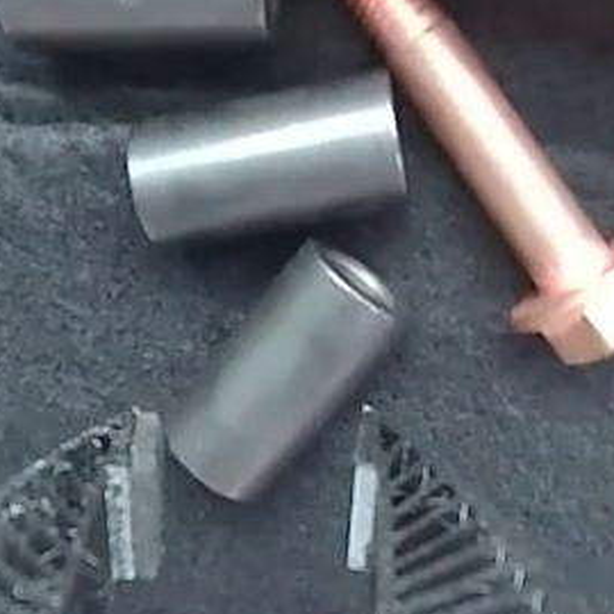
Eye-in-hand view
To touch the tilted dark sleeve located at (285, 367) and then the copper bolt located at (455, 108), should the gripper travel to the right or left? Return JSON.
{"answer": "right"}
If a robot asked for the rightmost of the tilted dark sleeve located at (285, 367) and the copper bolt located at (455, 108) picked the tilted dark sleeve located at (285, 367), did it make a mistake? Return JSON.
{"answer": "yes"}
